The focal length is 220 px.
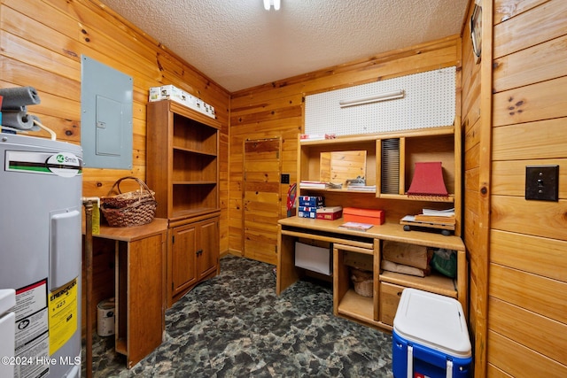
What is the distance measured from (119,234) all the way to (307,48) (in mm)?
2348

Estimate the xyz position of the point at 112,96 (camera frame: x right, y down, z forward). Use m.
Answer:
(-1.44, -0.78, 1.85)

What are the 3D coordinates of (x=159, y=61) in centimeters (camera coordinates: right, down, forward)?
(-128, -132, 226)

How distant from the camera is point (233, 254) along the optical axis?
338 cm

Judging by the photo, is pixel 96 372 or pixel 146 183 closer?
pixel 96 372

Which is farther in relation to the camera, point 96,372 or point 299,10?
point 299,10

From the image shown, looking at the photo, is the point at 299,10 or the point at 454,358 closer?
the point at 454,358

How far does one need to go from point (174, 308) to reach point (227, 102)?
2.78m

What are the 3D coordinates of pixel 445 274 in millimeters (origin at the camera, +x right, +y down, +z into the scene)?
(1280, 680, 1738)

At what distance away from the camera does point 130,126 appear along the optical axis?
6.55 ft

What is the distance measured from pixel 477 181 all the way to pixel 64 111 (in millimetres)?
2754

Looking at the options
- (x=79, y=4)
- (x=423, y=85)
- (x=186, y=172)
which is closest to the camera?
(x=79, y=4)

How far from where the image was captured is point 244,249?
10.7ft

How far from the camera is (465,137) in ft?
5.76

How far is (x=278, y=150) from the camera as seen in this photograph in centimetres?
301

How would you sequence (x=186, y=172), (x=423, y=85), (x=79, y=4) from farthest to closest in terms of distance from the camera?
(x=186, y=172)
(x=423, y=85)
(x=79, y=4)

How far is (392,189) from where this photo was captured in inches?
80.7

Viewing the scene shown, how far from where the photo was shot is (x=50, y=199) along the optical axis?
2.58 feet

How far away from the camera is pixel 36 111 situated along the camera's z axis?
142 centimetres

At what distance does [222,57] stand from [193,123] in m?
0.82

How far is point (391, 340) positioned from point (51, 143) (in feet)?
7.54

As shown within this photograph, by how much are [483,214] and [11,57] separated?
2707 millimetres

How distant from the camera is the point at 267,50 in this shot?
234cm
